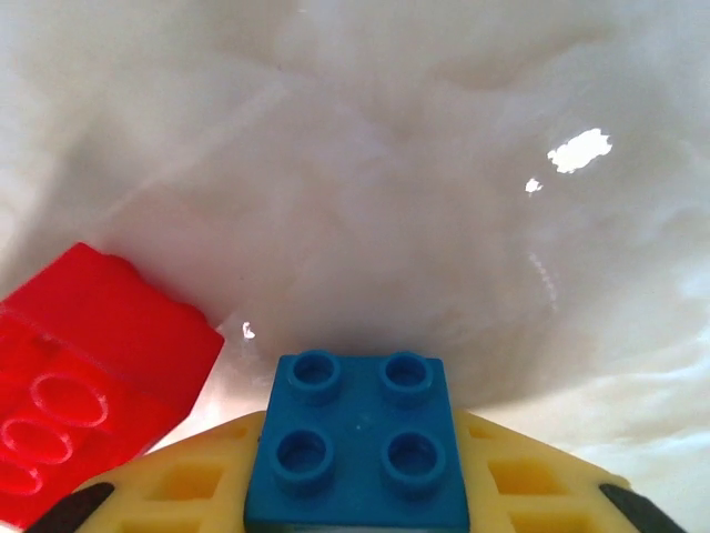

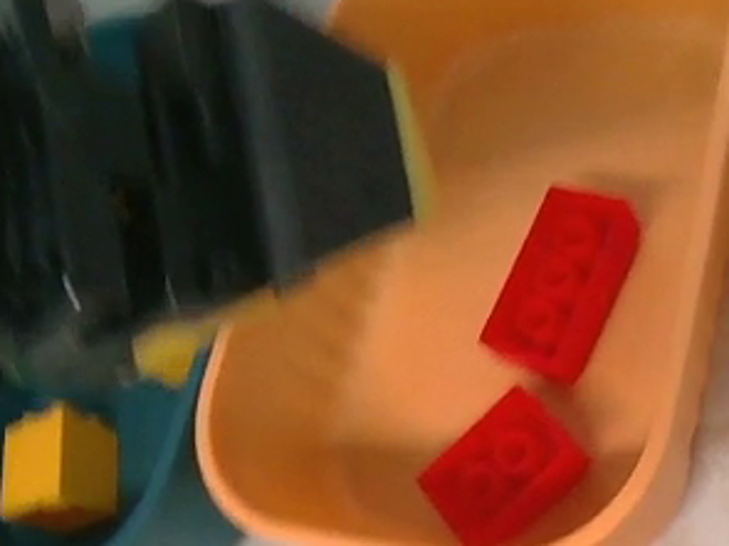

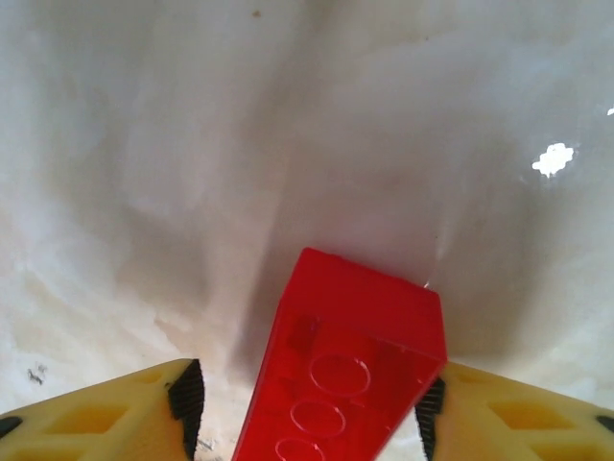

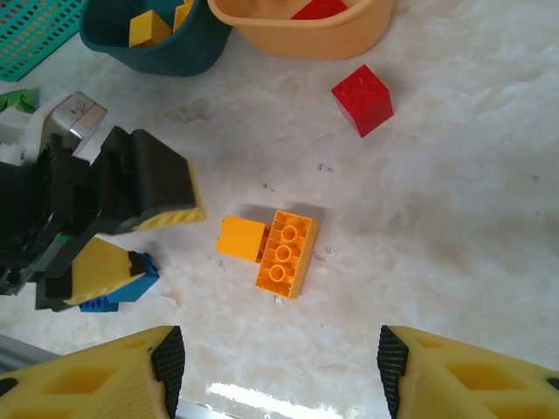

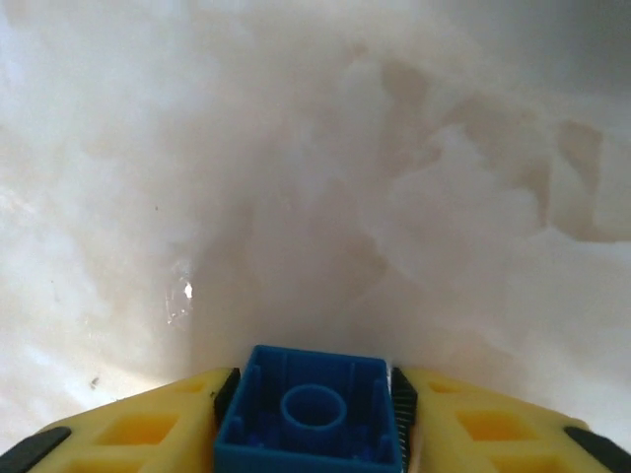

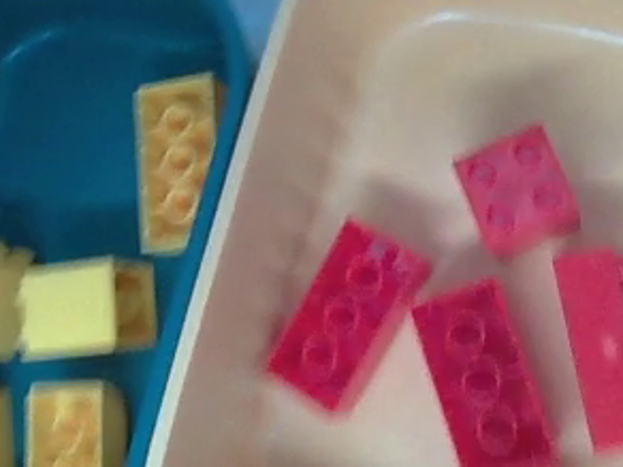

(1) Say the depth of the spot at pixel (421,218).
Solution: 31.1 cm.
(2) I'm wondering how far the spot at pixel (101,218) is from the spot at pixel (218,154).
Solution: 10.3 cm.
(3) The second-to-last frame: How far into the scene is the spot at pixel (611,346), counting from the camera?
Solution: 8.6 cm.
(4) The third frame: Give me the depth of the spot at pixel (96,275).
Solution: 11.1 cm.
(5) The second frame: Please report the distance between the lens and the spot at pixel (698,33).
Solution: 37.0 cm.
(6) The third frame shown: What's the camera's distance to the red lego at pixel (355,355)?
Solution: 7.1 cm.
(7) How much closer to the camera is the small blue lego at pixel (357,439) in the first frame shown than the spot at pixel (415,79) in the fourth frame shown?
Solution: 21.0 cm.
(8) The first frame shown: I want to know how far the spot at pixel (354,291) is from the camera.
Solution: 8.3 cm.
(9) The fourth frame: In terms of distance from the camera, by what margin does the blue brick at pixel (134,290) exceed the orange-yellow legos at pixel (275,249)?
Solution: 4.6 cm.
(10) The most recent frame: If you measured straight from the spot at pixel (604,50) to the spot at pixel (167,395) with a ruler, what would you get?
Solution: 19.4 cm.
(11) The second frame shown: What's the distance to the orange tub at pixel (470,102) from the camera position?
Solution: 41.7 cm.
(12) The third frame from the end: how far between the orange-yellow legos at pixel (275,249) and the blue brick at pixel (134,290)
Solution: 14.8 cm.
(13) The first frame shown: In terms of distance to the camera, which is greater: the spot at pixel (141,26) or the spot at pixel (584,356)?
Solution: The spot at pixel (584,356).
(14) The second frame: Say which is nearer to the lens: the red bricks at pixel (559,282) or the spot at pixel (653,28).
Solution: The red bricks at pixel (559,282).
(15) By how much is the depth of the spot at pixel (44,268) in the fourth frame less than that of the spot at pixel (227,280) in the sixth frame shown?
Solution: 8.8 cm.
